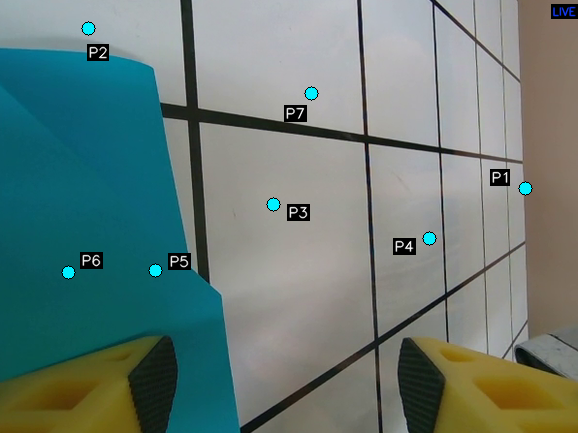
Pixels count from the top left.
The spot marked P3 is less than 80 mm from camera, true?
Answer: no
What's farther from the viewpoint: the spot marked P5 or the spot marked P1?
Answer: the spot marked P1
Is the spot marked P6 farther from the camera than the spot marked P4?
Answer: no
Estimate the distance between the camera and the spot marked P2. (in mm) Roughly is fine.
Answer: roughly 88 mm
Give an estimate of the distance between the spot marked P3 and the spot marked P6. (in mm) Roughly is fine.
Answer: roughly 72 mm
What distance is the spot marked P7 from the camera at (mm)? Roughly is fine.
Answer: roughly 153 mm
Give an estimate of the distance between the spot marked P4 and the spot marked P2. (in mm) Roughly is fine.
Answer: roughly 215 mm
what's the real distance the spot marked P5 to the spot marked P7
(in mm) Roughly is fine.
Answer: roughly 96 mm
